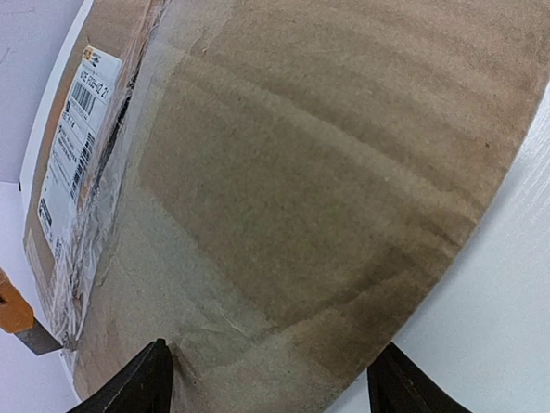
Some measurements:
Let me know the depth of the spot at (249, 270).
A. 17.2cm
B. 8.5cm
B. 8.5cm

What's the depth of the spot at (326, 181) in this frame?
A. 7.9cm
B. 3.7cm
A. 7.9cm

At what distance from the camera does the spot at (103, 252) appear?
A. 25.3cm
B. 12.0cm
B. 12.0cm

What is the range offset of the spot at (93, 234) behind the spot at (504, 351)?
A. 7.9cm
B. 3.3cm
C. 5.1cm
B. 3.3cm

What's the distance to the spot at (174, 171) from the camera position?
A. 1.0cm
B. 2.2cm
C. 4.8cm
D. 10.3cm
D. 10.3cm

